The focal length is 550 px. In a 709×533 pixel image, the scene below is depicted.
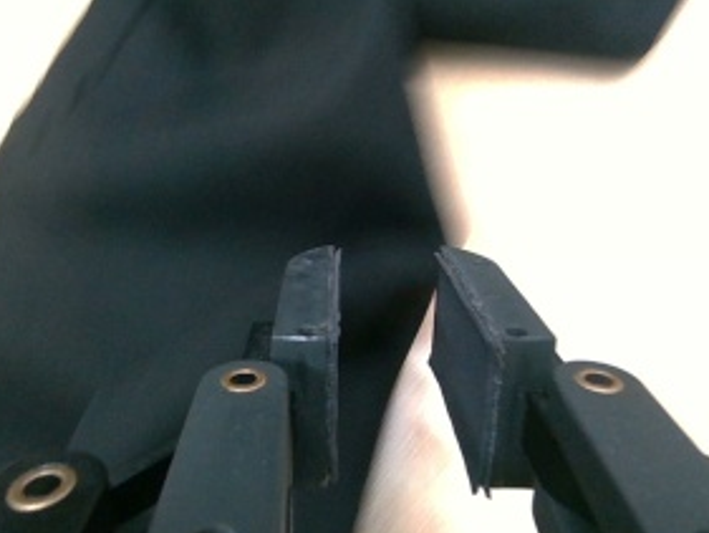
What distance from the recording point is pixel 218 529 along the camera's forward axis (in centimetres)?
4.9

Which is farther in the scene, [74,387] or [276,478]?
[74,387]

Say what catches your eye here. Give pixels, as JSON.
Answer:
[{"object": "trouser leg", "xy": [185, 145]}]

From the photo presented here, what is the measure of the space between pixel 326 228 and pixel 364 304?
0.033m

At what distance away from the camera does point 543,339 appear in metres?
0.074

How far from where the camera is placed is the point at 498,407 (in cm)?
7.7

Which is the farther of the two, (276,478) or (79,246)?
(79,246)

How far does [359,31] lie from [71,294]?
136 millimetres

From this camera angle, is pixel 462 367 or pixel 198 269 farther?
pixel 198 269

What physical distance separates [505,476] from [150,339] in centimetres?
12.9

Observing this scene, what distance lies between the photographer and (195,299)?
17.8 centimetres

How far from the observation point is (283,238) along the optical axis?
0.608 ft

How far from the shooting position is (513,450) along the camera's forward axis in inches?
3.10

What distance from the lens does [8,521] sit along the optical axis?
0.052 m

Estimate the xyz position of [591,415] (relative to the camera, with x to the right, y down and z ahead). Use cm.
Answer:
(2.7, 1.7, 6.4)

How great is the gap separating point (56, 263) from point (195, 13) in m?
0.110

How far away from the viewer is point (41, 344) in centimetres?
17.3

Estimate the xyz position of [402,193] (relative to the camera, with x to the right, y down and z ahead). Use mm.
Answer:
(16, -25, 186)
